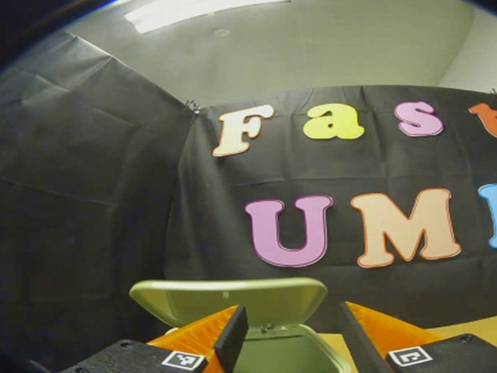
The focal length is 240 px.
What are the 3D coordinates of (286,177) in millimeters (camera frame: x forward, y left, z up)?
(833, -135, 36)

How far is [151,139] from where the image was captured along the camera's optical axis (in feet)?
3.105

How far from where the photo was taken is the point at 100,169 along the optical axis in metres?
0.688

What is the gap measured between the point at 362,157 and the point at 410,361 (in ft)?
2.672

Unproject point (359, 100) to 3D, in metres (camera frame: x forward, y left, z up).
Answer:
(0.912, -0.474, 0.454)

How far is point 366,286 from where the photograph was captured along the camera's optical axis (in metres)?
0.618

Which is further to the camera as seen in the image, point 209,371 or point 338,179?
point 338,179

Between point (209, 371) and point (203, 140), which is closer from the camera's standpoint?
point (209, 371)

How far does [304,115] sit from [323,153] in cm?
27.2

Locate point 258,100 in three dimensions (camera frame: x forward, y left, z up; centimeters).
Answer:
(116.7, -3.4, 51.6)

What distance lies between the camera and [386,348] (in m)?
0.064

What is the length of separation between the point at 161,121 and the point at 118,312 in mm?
911

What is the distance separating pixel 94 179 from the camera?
2.152 ft

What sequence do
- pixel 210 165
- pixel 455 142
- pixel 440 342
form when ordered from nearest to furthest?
1. pixel 440 342
2. pixel 455 142
3. pixel 210 165

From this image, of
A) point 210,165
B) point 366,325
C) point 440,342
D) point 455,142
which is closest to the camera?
point 440,342

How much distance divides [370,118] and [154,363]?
101.5 centimetres

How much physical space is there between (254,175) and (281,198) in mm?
164

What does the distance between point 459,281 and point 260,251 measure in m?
0.724

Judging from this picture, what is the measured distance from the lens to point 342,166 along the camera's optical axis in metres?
0.770

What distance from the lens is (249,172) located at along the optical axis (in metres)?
0.913

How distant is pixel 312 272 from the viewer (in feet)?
2.297

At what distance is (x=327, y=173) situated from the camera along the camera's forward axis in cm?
77.7

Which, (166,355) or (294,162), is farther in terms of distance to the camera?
(294,162)
